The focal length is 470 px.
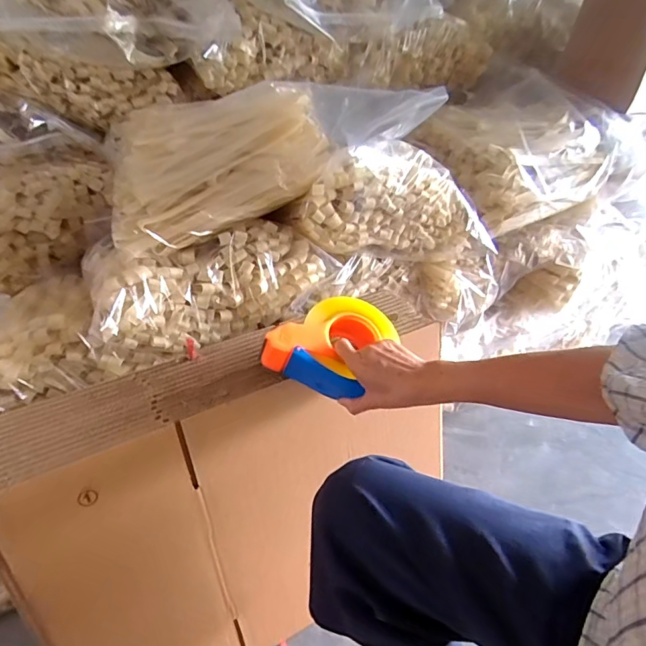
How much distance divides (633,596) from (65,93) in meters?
0.957

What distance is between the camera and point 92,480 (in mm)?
513

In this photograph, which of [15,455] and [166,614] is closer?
[15,455]

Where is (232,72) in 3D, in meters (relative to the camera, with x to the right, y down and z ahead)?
(-0.165, -0.457, 0.849)

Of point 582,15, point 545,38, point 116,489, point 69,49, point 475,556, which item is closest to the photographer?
point 475,556

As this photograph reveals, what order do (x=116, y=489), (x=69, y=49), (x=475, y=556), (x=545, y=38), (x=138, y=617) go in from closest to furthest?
(x=475, y=556) < (x=116, y=489) < (x=138, y=617) < (x=69, y=49) < (x=545, y=38)

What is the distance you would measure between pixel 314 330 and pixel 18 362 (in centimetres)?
37.9

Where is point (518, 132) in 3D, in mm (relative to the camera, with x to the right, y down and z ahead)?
(385, -373, 912)

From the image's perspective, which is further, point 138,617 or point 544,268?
point 544,268

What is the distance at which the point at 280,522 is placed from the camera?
67.6 centimetres

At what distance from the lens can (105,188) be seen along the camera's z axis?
81.1 centimetres

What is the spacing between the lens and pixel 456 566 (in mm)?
467

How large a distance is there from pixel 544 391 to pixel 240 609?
543mm

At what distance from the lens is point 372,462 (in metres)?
0.538

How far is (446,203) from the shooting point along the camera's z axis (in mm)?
813

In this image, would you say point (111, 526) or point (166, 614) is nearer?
point (111, 526)

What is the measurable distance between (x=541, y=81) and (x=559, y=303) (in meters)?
0.501

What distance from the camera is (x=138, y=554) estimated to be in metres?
0.582

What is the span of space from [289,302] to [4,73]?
56.1 cm

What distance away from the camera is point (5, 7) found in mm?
692

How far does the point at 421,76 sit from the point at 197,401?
853 mm

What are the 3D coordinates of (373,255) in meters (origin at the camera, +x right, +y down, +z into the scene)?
(0.087, -0.118, 0.812)

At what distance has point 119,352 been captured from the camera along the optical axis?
2.099 ft
